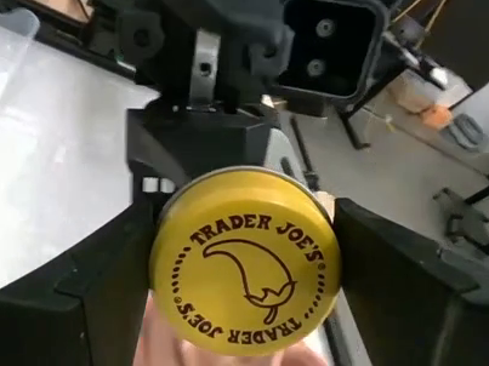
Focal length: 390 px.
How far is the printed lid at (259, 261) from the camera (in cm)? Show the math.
Real size ≈ 4.5 cm
Edge pixels: (149, 261), (341, 261)
Size in pixels = 341 - 149 = 192 px
Distance from the camera = focal length * real size / size in pixels = 390 * 4.5 / 192 = 9.1 cm
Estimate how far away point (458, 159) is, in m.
4.810
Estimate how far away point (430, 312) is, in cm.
6.4
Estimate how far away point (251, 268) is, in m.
0.090
